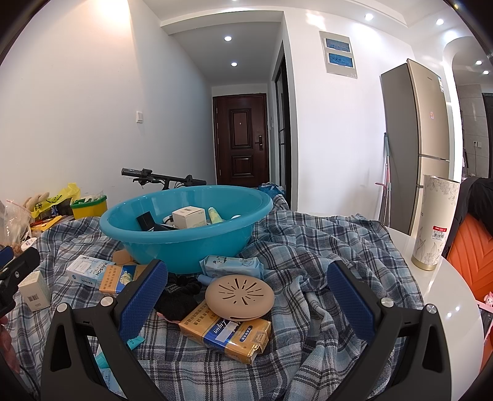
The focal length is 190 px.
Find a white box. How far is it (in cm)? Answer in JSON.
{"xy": [188, 217], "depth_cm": 40.8}
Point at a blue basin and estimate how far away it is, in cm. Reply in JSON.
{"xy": [185, 234], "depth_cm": 21.2}
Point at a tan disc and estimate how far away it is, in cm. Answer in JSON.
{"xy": [239, 293], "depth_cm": 20.6}
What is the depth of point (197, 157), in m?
2.87
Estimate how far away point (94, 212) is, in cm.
47.8
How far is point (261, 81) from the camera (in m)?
3.49
